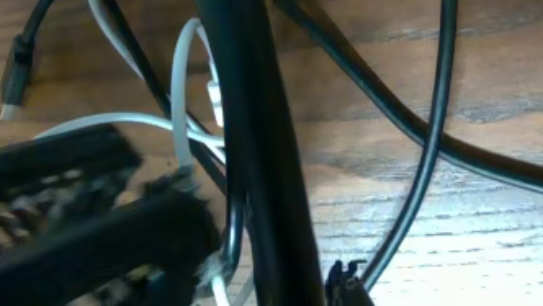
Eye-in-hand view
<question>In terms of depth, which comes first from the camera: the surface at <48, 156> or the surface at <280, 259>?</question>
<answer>The surface at <280, 259></answer>
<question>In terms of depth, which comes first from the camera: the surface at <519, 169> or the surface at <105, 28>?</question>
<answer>The surface at <519, 169></answer>
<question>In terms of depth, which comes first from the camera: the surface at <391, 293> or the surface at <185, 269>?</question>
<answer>The surface at <185, 269></answer>
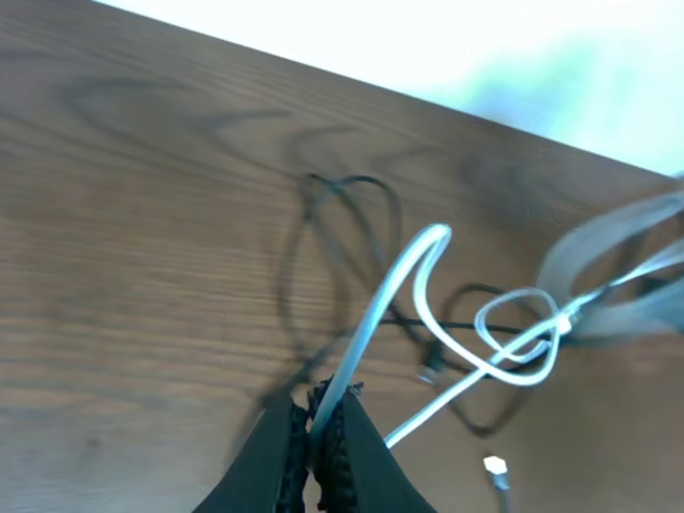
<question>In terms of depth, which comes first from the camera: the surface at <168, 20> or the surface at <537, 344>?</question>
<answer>The surface at <168, 20></answer>
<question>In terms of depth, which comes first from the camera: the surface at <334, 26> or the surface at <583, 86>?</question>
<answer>The surface at <334, 26></answer>
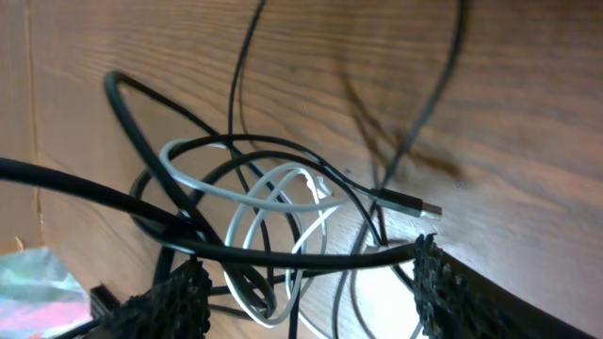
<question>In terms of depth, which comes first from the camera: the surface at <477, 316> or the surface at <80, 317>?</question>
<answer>The surface at <477, 316></answer>
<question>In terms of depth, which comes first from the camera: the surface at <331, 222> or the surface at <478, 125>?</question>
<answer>The surface at <478, 125></answer>
